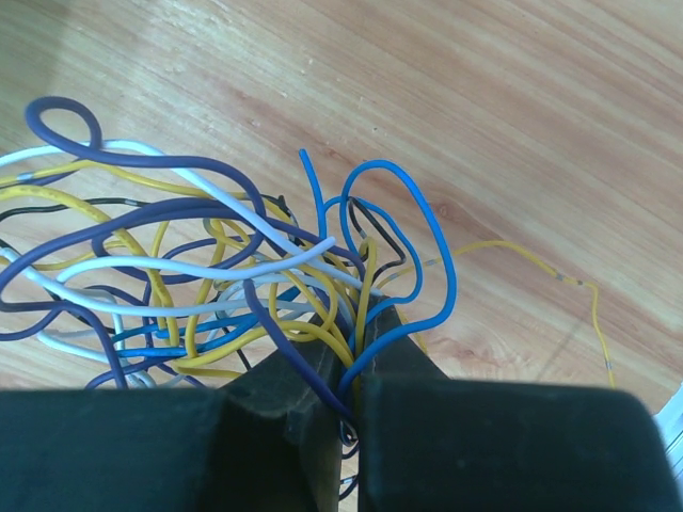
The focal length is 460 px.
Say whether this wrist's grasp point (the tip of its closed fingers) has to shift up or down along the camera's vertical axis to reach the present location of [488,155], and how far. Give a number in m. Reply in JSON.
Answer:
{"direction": "up", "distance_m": 0.060}

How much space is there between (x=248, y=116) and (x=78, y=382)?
162 millimetres

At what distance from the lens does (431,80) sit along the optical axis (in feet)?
0.602

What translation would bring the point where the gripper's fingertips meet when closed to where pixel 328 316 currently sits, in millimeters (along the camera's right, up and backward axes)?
(-7, 3, 43)

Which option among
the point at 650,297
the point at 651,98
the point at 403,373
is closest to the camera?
the point at 403,373

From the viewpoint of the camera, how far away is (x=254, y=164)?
0.200 m

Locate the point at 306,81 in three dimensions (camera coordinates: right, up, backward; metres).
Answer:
(-0.014, 0.072, -0.188)

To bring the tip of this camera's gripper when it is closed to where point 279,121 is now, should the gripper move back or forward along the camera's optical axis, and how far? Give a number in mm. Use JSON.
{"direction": "forward", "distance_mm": 44}

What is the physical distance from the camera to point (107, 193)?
212mm

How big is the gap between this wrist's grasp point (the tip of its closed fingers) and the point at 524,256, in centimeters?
9.6

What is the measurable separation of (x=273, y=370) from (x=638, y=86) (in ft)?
0.606

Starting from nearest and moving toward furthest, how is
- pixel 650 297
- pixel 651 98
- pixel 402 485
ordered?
pixel 402 485 → pixel 651 98 → pixel 650 297

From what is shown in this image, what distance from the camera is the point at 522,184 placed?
0.192 meters

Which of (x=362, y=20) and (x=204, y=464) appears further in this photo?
(x=362, y=20)

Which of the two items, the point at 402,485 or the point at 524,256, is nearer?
the point at 402,485

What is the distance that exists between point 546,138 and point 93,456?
19.5cm

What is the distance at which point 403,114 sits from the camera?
0.188 meters

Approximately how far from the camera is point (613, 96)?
179mm

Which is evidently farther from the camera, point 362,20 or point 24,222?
point 24,222

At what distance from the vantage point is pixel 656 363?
0.692 feet

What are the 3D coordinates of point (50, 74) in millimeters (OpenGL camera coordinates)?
(-120, 76, -196)

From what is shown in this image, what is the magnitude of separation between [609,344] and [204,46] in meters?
0.224

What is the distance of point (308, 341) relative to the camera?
103 millimetres

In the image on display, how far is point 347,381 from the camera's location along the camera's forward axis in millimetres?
90

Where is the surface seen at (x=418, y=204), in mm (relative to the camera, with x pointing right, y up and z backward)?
(34, 23, -198)

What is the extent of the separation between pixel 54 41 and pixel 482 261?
0.664ft

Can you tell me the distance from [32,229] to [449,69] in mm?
200
